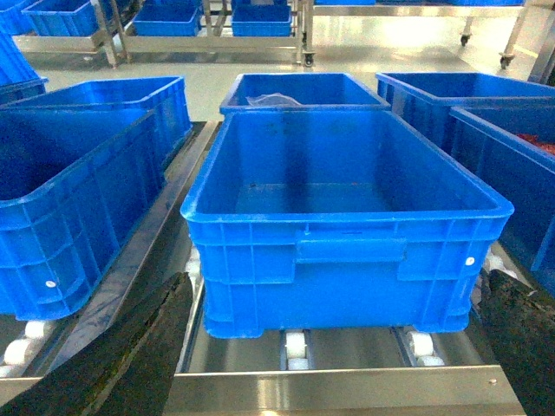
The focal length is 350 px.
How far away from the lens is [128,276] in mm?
479

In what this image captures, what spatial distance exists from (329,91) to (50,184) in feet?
2.864

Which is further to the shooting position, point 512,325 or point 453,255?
point 453,255

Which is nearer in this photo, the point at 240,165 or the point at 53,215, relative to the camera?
the point at 53,215

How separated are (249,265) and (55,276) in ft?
0.789

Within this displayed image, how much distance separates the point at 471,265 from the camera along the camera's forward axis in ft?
1.195

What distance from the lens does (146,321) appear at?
0.084 m

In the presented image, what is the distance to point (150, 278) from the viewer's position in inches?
19.99

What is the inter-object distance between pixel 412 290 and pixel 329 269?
0.099 m

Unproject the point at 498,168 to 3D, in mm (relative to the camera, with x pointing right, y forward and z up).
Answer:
(362, 585, 78)

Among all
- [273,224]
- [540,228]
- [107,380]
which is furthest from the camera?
[540,228]

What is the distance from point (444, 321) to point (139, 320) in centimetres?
39.4

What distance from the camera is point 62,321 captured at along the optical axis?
43.1cm

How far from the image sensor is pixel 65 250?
1.361 feet

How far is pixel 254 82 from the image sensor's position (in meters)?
1.074

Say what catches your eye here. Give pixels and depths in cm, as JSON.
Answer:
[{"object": "blue crate", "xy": [346, 225], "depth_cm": 32.2}]

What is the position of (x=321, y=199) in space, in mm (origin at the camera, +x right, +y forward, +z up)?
(77, 726, 31)

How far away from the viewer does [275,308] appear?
1.238 ft
